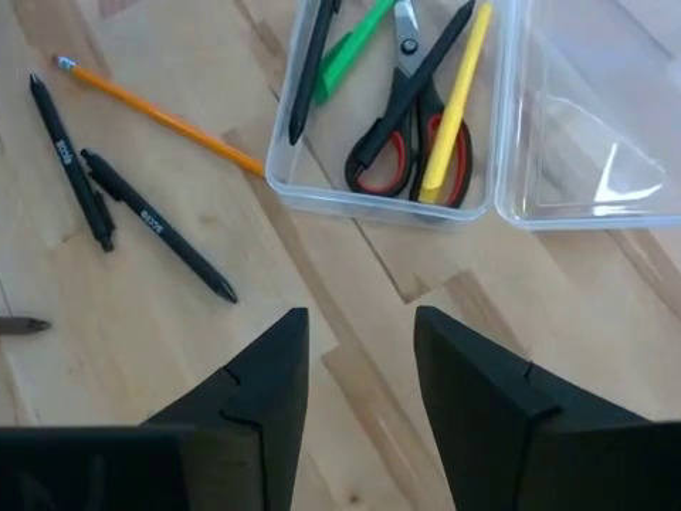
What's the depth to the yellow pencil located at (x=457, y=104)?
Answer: 27.9 cm.
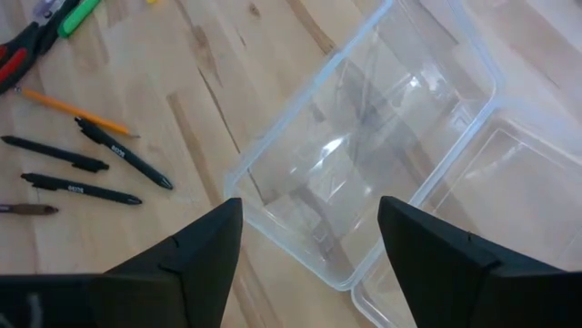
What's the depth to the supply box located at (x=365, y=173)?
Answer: 26.3 cm.
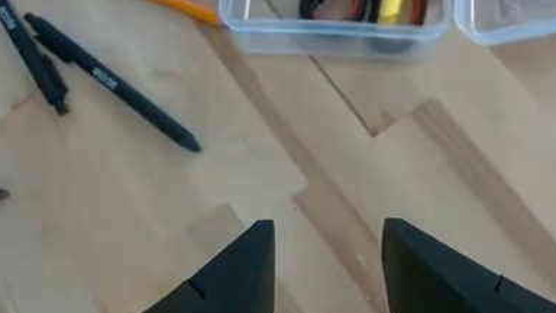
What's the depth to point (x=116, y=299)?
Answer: 26.0 cm.
